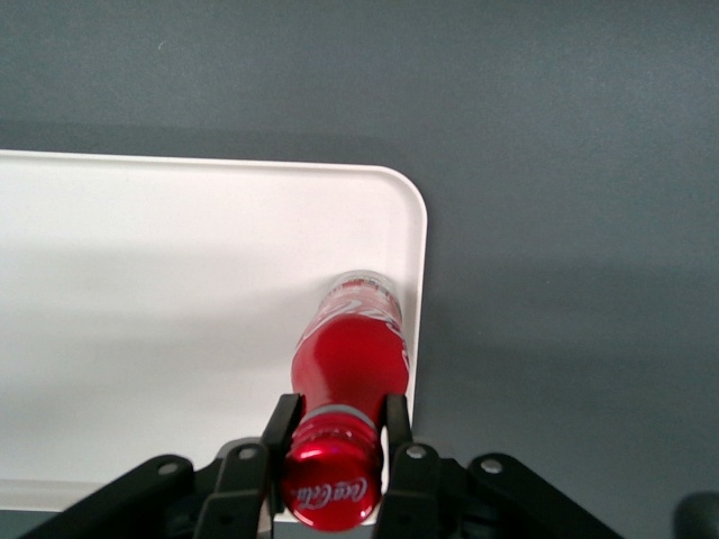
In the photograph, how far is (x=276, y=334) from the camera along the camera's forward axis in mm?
308

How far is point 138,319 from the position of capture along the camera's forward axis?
30.6 centimetres

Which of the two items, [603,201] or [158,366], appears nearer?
[603,201]

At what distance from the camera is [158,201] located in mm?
287

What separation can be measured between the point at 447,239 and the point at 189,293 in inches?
7.19

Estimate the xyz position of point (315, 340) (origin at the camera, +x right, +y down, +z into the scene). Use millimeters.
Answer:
(-21, 30, 183)

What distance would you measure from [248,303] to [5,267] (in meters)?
0.170

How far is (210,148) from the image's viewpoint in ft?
0.920

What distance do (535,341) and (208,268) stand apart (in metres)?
0.237

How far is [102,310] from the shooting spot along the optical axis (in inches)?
11.98

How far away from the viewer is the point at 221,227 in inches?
11.43

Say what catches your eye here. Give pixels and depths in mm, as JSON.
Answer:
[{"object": "bottle", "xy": [347, 338], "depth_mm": 177}, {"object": "tabletop", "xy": [561, 113], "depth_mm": 275}, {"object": "tray", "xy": [169, 281], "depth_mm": 299}]

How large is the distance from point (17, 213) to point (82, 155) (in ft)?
0.208

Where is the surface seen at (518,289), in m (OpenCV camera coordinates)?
(0.107, 0.013, 0.302)

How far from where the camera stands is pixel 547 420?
0.325 metres

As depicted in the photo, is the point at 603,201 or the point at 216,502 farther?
the point at 603,201

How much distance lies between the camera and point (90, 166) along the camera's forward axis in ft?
0.924

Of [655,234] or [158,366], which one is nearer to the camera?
[655,234]
